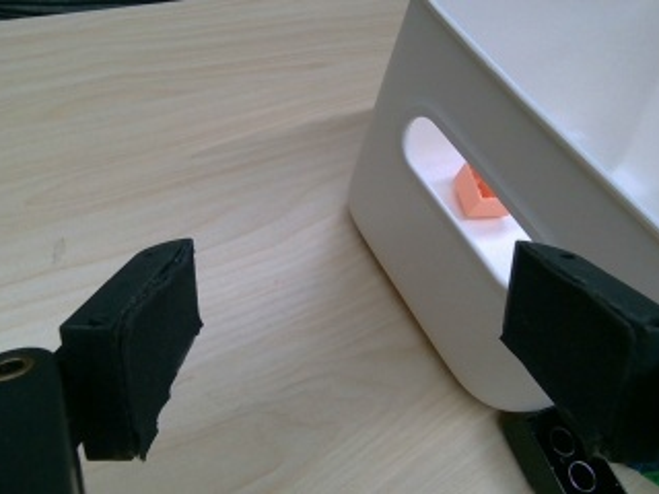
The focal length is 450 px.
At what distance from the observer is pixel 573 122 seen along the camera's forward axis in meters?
0.360

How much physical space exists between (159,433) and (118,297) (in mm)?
156

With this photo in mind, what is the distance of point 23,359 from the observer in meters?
0.064

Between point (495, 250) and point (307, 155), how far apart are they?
0.141 m

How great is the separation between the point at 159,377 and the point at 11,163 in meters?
0.256

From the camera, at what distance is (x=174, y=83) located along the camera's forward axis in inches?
12.84

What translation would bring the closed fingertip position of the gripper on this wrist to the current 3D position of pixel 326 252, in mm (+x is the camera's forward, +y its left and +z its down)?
(159, 8, -4)

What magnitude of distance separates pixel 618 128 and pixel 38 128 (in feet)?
1.371

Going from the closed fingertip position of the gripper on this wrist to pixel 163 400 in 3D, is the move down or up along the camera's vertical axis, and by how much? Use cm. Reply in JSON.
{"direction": "down", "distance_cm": 2.0}

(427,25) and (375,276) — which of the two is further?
(375,276)

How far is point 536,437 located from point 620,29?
0.267m

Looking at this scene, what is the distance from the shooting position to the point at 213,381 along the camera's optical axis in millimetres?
218

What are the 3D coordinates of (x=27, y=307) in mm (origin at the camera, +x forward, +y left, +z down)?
(219, 152, 31)

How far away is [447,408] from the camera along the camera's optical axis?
9.28 inches

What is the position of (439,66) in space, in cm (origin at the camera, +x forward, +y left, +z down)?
(17.0, -4.2, -6.8)

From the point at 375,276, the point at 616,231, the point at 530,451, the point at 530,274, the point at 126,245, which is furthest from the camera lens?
the point at 375,276

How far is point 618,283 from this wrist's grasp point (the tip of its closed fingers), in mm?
56

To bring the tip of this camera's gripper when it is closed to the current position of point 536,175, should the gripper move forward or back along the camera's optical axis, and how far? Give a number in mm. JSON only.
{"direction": "forward", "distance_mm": 33}

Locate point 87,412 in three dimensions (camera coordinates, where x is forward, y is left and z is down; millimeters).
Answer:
(67, 37, 25)

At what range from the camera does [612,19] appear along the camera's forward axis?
29.2 cm

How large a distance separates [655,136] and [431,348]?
0.245 meters

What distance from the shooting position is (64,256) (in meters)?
0.237

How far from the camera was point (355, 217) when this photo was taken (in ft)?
0.888

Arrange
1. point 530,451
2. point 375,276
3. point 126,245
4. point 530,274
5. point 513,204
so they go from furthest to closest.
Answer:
point 375,276 > point 126,245 > point 530,451 > point 513,204 > point 530,274

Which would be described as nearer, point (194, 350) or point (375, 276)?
point (194, 350)

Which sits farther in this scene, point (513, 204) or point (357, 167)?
point (357, 167)

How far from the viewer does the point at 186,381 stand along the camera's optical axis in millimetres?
215
